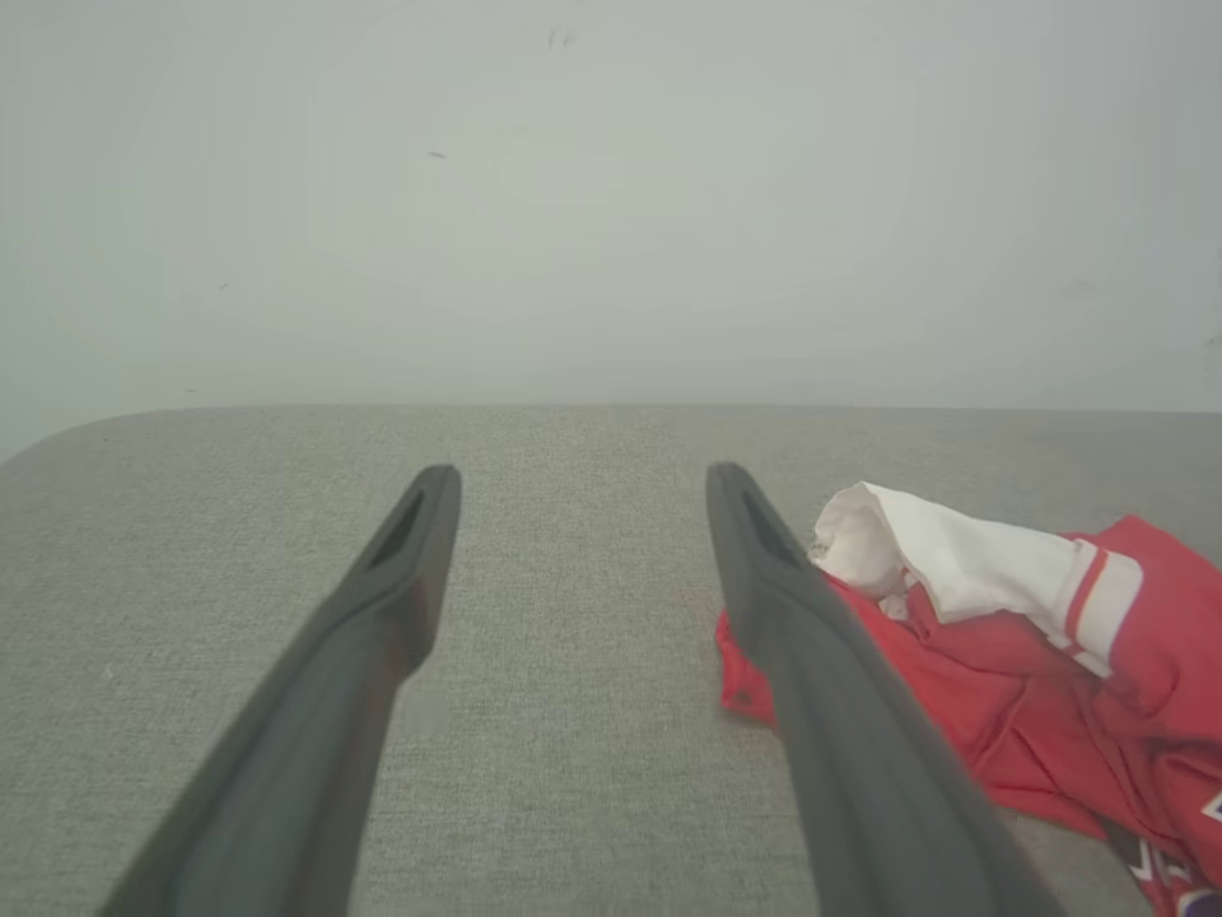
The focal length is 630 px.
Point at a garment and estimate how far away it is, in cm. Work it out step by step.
Location: (1082, 675)
Edges: (1048, 822), (1220, 572)
Apparent span = √((1220 - 1048)² + (822 - 572)²) = 303 px
Physical span ≈ 10.3 cm
Distance from the camera = focal length × physical span / apparent span = 630 × 10.3 / 303 = 21.4 cm
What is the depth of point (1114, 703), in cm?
18.6
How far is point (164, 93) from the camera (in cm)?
49.7
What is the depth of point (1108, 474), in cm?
39.6
